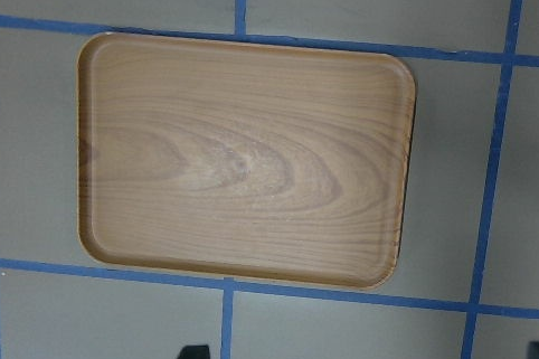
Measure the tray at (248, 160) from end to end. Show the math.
Actual span ≈ 30.7 cm
Edges: (79, 147), (405, 173)
Span in pixels = sqrt((405 - 79)^2 + (173 - 147)^2) = 327 px
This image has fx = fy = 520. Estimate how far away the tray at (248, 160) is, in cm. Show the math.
Distance from the camera = focal length * actual span / span in pixels = 520 * 30.7 / 327 = 48.8 cm
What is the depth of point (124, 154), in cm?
48.8
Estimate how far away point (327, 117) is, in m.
0.47
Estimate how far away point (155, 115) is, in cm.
48.0
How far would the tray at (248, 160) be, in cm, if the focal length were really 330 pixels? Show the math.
Distance from the camera = focal length * actual span / span in pixels = 330 * 30.7 / 327 = 31.0 cm
